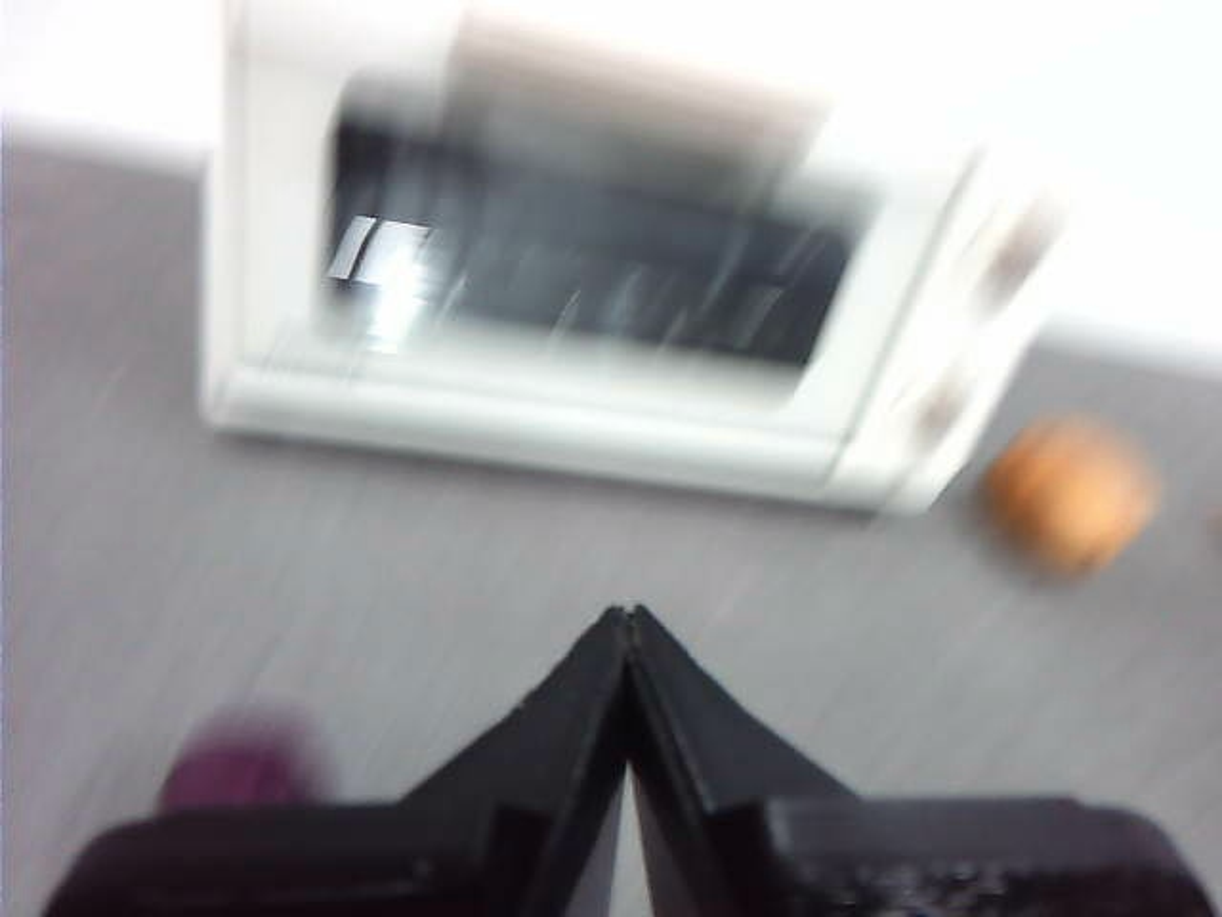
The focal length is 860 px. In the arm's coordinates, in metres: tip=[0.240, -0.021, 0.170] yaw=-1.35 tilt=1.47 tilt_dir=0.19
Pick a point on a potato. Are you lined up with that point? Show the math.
Potato: at (1074, 495)
Going straight down, the gripper lands: below the image
Offset right in the image ≈ 0.259 m
Offset up in the image ≈ 0.301 m
Image right, in the arm's axes = (cos(yaw), sin(yaw)) = (cos(-1.35), sin(-1.35)) = (0.219, -0.976)
Image up, in the arm's axes = (-sin(yaw), cos(yaw)) = (0.976, 0.219)
Move = offset right · image right + offset up · image up = 0.259 · (0.219, -0.976) + 0.301 · (0.976, 0.219) = (0.350, -0.187) m
Target = tip + move = (0.240, -0.021) + (0.350, -0.187) = (0.590, -0.208) m
Distance to move = √(0.350² + (-0.187)²) = 0.397 m
Lined up (within 0.02 m)? 0.397 ≥ 0.02, so no
